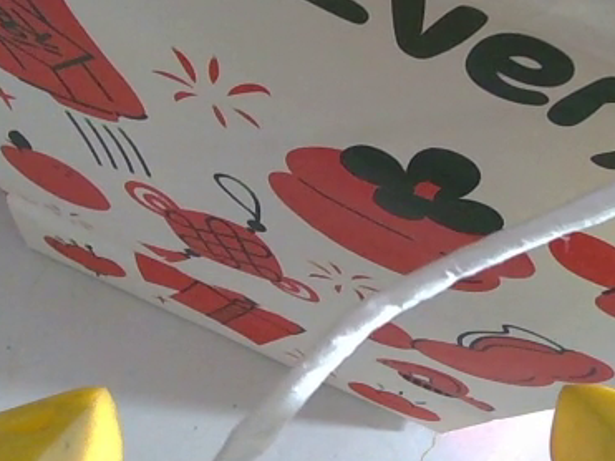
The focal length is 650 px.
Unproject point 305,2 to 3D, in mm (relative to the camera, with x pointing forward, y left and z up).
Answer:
(91, 0, 33)

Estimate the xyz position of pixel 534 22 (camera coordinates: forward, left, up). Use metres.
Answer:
(0.079, -0.028, 0.026)

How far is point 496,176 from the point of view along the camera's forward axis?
0.359 feet

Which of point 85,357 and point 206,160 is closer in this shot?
point 206,160

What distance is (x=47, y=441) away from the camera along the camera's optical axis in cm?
7.8

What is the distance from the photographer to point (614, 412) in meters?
0.08

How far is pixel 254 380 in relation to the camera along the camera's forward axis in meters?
0.30

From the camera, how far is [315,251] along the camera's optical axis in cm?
16.8

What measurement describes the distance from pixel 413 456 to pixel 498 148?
0.24 meters

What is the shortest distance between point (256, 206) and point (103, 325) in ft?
0.54

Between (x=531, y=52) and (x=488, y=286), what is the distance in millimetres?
71

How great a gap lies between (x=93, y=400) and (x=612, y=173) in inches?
3.16

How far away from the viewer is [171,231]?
0.656 ft

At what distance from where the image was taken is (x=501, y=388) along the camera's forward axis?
207 mm

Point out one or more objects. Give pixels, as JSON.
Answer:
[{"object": "white cord handle", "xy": [539, 229]}]

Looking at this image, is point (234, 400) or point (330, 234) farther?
point (234, 400)

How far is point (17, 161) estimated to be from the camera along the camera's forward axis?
0.20 metres

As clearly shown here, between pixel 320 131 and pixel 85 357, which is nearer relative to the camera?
pixel 320 131
